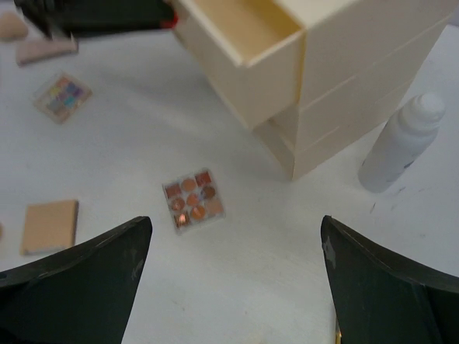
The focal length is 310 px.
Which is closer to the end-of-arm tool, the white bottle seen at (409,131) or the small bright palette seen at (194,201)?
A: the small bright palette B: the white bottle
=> B: the white bottle
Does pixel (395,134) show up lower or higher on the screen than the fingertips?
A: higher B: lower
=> A: higher
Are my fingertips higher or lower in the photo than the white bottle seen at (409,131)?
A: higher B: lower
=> B: lower
